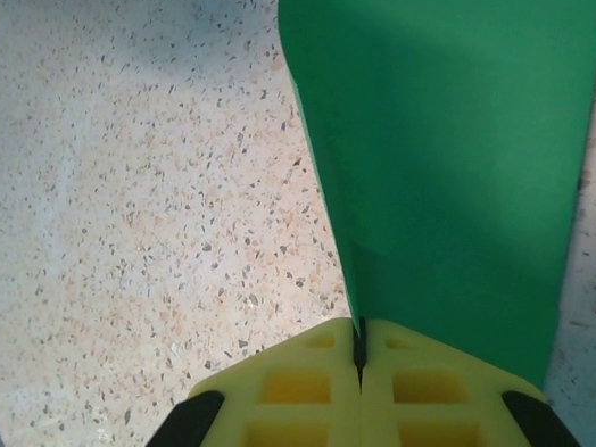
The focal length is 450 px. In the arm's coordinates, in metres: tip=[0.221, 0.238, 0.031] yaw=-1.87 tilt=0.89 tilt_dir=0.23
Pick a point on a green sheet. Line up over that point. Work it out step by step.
Green sheet: pixel (443, 34)
Going straight down, the gripper lands at: (412, 336)
Error right in the image ≈ 0.016 m
Error up in the image ≈ 0.078 m
Image right, in the arm's axes = (cos(yaw), sin(yaw)) = (cos(-1.87), sin(-1.87)) = (-0.295, -0.956)
Image up, in the arm's axes = (-sin(yaw), cos(yaw)) = (0.956, -0.295)
Move = error right * image right + error up * image up = 0.016 * (-0.295, -0.956) + 0.078 * (0.956, -0.295) = (0.070, -0.038) m
New position = tip + move = (0.221, 0.238) + (0.070, -0.038) = (0.291, 0.200) m
Distance to move = sqrt(0.070^2 + (-0.038)^2) = 0.080 m
Lined up already (within 0.02 m)? 0.080 >= 0.02, so no
